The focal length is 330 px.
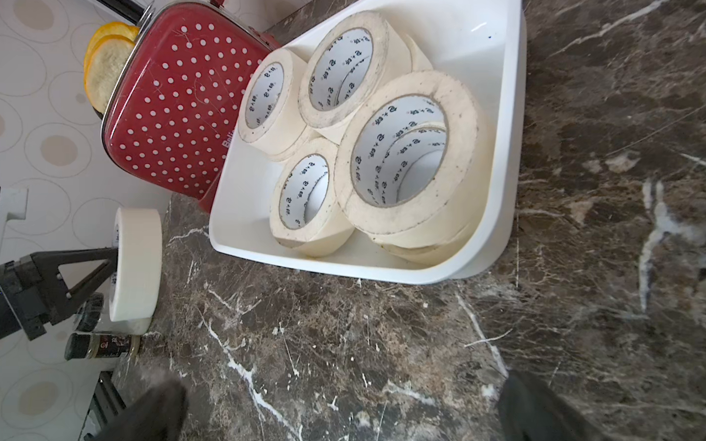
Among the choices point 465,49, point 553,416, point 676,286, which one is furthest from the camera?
point 465,49

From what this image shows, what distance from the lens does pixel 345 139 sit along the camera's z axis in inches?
10.59

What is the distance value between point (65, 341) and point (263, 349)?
0.580m

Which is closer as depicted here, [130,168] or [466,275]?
[466,275]

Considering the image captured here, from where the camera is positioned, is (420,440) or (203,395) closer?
(420,440)

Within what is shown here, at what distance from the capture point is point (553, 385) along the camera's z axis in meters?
0.204

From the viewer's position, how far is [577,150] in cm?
22.7

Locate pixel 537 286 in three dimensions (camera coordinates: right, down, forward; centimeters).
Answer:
(12.1, 4.0, 22.3)

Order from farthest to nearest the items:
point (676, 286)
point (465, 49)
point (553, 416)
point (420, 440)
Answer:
point (465, 49)
point (420, 440)
point (676, 286)
point (553, 416)

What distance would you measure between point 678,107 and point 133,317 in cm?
48.2

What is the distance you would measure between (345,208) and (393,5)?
196mm

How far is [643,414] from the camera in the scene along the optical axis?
177 mm

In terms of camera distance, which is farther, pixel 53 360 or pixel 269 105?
pixel 53 360

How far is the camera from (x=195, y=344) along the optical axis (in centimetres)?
49.3

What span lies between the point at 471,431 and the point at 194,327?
430mm

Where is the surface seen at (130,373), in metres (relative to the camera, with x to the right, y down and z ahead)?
(-0.419, 0.267, 0.624)

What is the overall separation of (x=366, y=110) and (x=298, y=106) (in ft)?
0.321

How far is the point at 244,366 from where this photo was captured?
1.322ft

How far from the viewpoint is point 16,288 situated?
0.314 meters

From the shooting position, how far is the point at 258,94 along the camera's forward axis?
422 millimetres

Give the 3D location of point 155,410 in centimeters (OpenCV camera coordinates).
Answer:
(-4.9, 4.3, 8.2)

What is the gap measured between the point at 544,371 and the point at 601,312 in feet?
0.154

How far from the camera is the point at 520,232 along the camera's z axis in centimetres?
23.8
